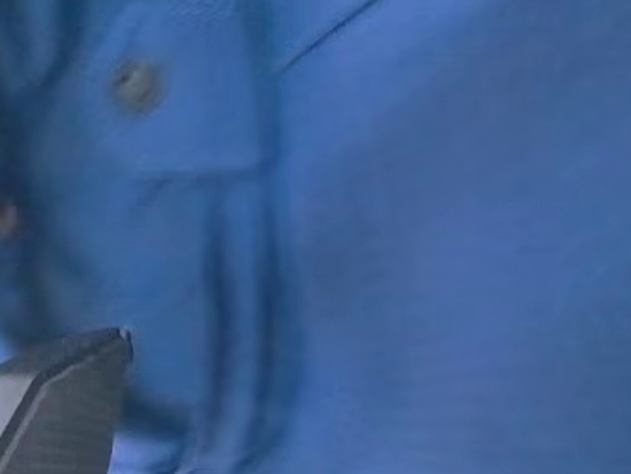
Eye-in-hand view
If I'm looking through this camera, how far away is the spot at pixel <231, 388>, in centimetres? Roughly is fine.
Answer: Depth: 12 cm.
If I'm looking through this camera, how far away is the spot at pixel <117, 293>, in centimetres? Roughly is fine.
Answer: Depth: 12 cm.
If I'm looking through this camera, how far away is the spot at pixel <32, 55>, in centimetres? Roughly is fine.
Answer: Depth: 12 cm.
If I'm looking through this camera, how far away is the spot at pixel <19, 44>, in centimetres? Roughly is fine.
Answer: Depth: 12 cm.
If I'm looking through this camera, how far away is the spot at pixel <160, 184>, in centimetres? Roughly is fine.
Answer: Depth: 13 cm.
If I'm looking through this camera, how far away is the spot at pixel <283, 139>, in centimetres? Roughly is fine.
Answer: Depth: 13 cm.
